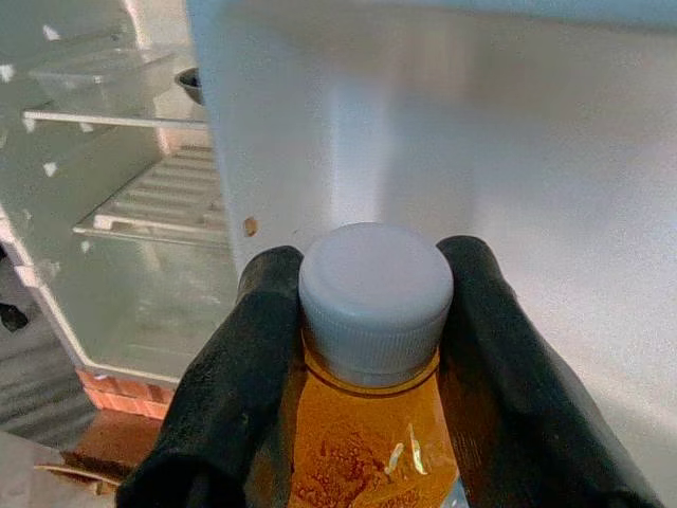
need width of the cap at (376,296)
26 mm
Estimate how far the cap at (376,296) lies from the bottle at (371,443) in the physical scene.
38 mm
